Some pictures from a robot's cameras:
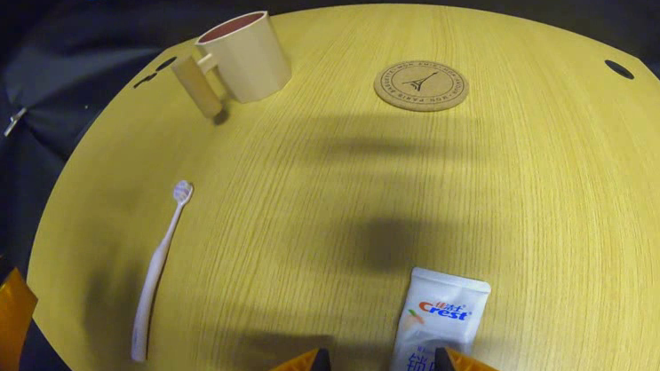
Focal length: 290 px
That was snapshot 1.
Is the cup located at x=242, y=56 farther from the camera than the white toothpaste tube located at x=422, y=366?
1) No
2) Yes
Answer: 2)
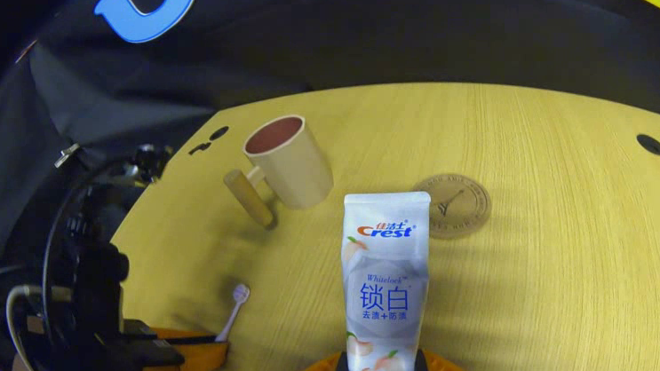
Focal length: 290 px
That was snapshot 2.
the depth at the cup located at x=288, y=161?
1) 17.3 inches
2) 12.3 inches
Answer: 2)
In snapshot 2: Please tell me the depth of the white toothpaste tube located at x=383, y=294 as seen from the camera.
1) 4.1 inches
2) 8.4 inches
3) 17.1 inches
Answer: 1)
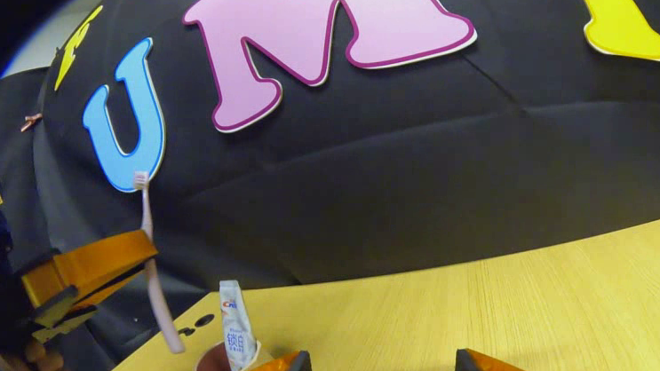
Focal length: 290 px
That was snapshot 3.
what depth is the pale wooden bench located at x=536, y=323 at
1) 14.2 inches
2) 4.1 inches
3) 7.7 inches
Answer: 3)
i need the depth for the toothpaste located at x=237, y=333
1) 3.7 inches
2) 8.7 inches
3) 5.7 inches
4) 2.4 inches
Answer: 2)
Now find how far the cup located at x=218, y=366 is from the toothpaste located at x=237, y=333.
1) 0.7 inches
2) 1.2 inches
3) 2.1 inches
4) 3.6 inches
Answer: 3)
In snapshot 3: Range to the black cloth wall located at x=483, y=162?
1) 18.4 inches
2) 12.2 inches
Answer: 2)
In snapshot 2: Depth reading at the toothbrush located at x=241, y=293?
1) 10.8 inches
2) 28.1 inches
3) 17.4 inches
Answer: 1)
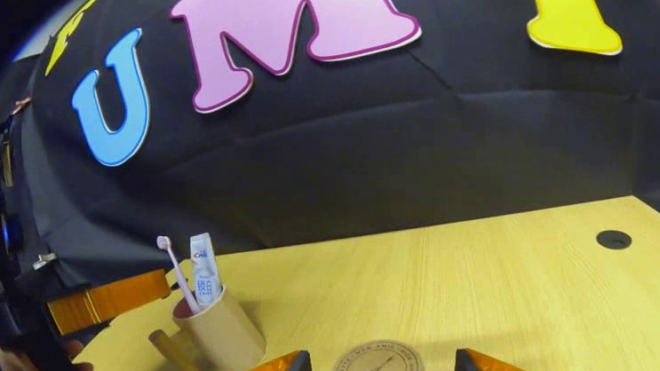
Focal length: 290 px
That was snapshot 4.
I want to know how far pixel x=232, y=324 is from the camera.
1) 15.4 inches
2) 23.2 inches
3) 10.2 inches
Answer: 3)
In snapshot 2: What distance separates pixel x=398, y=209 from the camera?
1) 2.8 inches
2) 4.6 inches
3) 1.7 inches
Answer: 2)
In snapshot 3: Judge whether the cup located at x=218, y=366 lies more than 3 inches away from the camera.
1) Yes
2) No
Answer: 1)
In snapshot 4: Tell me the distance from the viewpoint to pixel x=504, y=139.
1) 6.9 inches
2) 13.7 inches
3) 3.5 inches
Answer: 2)
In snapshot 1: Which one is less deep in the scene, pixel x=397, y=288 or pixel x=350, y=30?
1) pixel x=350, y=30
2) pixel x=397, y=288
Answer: 2)
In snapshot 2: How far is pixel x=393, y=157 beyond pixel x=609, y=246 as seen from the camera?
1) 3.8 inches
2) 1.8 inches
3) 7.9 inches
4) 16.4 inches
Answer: 3)
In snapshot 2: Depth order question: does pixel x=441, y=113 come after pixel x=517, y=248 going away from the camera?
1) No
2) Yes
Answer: 2)
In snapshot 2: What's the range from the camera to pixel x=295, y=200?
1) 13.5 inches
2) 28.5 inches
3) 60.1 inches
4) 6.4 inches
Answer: 1)
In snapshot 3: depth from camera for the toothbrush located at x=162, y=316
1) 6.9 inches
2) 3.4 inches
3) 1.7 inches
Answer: 1)
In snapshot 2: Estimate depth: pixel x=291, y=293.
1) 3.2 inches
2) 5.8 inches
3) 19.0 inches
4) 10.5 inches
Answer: 4)
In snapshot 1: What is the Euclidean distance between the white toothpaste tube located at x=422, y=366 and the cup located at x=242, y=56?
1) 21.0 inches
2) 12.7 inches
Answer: 2)
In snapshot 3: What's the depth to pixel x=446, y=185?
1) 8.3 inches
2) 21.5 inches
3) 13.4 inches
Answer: 3)
